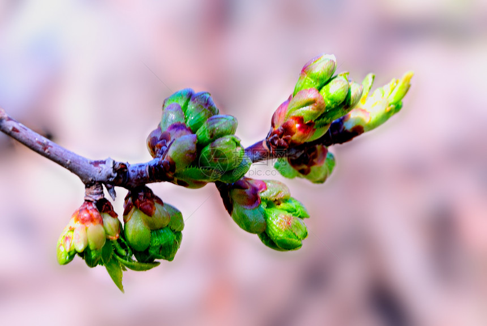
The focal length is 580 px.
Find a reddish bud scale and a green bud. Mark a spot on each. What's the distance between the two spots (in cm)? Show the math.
Reddish bud scale: at (290, 133), depth ≈ 8.7 cm
Green bud: at (308, 164), depth ≈ 9.9 cm
Offset across the image ≈ 0.6 cm
Depth offset = 9.9 - 8.7 = 1.2 cm
Distance = √(offset across the image² + depth offset²) = √(0.6² + 1.2²) = 1.3 cm
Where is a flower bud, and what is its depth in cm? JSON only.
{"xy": [267, 212], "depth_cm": 8.8}
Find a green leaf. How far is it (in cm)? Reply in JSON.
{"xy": [137, 264], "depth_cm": 8.0}
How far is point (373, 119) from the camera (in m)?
0.094
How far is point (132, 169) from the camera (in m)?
0.080
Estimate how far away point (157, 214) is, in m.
0.081
